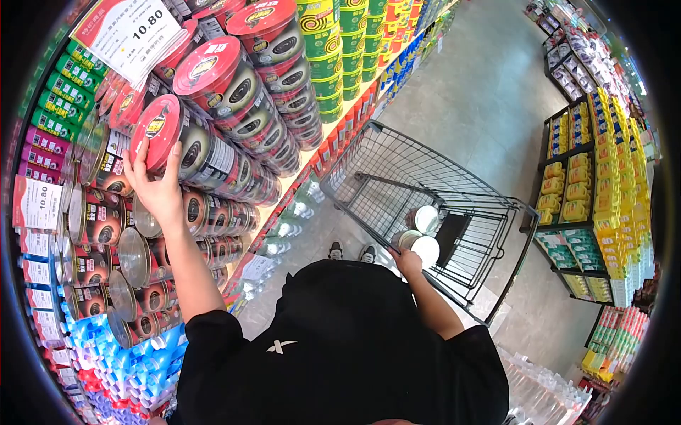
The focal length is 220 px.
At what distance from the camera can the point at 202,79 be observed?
0.812 ft

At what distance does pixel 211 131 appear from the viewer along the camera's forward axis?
0.333m

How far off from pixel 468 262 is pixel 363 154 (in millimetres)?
697

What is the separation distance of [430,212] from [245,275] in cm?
90.6

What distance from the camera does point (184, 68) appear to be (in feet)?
0.804

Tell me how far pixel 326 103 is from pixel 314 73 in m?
0.171

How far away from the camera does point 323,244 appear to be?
57.51 inches

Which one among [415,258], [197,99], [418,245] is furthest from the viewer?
[418,245]

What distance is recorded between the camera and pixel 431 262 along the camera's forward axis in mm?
859

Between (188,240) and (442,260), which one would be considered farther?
(442,260)

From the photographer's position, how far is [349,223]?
1509 mm

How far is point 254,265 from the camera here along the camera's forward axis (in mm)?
887

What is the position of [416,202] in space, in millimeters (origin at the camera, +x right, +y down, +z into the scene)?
(426, -56, 1080)

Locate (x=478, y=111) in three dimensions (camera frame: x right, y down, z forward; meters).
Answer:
(1.291, -0.911, 1.487)

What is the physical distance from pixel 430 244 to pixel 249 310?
132.0 centimetres

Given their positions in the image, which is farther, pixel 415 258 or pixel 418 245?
pixel 418 245

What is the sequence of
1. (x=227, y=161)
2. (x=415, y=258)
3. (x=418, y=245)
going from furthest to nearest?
(x=418, y=245) > (x=415, y=258) > (x=227, y=161)

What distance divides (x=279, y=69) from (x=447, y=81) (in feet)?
6.095

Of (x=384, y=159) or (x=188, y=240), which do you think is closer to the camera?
(x=188, y=240)

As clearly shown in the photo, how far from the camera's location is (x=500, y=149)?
1443mm

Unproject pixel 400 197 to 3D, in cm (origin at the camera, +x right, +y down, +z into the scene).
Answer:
(33.9, -8.0, 108.3)

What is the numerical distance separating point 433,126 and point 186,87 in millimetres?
1802

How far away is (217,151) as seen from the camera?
1.174 ft
